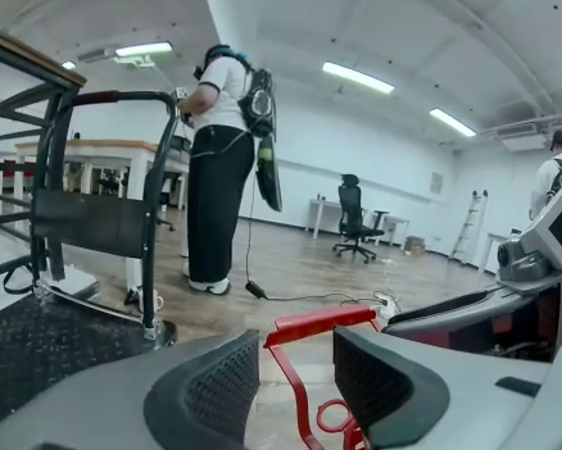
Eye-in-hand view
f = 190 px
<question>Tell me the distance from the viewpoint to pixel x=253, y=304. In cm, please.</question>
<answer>From the viewpoint of this photo, pixel x=253, y=304 is 101.1 centimeters away.</answer>
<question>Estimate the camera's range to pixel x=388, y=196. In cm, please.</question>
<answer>From the lens, pixel x=388, y=196 is about 429.4 centimeters away.</answer>
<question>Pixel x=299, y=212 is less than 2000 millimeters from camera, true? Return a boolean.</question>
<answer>False</answer>
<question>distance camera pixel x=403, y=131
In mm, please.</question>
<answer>In camera coordinates, pixel x=403, y=131 has a depth of 3964 millimeters.</answer>
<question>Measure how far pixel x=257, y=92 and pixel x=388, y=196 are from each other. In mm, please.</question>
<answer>As the crow flies, pixel x=257, y=92 to pixel x=388, y=196 is 4353 millimeters.</answer>
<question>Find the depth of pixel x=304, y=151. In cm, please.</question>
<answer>Pixel x=304, y=151 is at a depth of 403.8 centimeters.</answer>
